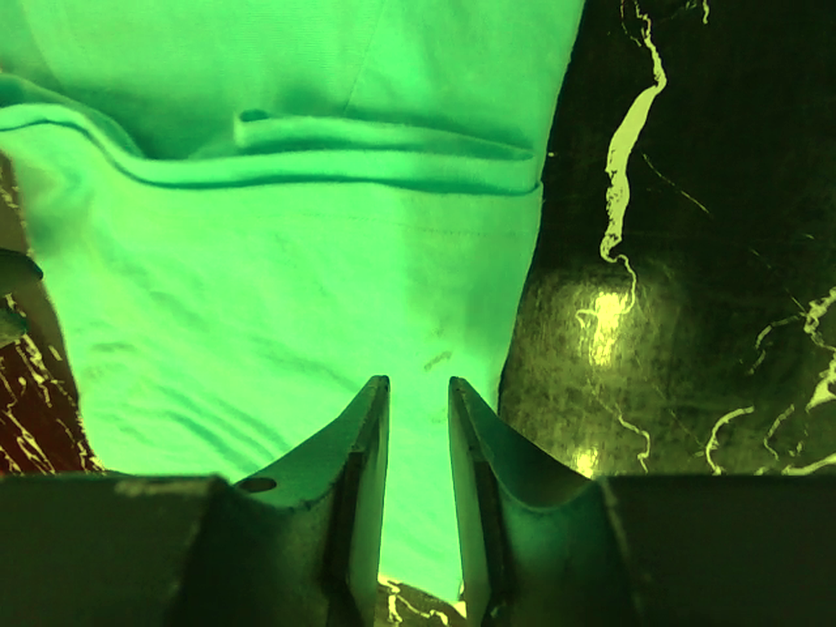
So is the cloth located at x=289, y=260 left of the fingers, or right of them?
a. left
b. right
a.

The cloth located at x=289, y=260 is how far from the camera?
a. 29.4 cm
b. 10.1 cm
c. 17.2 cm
c.

